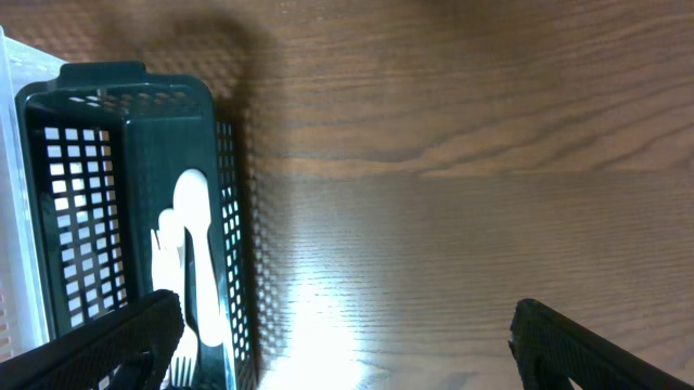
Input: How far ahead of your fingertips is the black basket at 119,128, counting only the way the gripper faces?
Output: Around 8.6 inches.
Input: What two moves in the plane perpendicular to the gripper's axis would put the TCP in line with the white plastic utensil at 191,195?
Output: 5.2 inches to the left, 2.2 inches down.
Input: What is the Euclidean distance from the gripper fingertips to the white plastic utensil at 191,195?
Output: Around 9.6 inches.
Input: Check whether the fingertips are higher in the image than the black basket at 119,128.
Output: No.
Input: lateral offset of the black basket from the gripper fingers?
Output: 7.5 inches to the left.
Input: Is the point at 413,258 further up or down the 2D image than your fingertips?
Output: Up.
